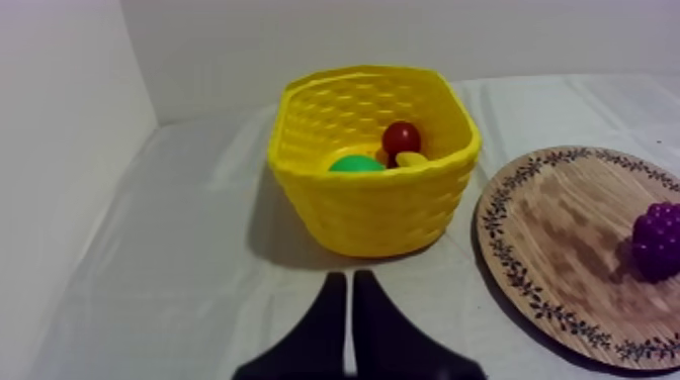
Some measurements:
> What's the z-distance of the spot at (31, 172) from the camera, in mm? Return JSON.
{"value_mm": 345}
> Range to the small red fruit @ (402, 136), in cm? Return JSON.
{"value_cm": 46.0}
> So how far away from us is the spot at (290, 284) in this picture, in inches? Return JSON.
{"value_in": 13.9}
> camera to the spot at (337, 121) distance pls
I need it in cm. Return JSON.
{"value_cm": 48.7}
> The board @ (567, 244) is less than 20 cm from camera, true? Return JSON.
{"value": false}
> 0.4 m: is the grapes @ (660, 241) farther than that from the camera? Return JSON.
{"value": false}
